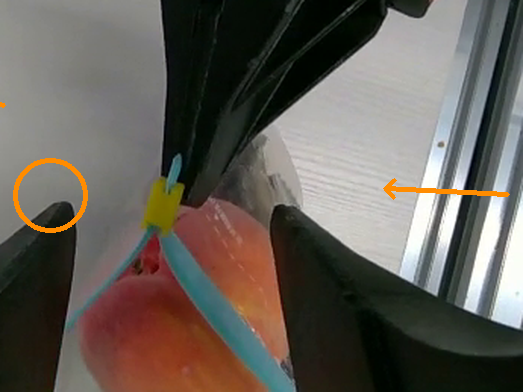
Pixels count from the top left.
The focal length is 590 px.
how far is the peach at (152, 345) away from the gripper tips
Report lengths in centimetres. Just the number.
4.5
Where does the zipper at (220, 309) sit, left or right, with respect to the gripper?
right
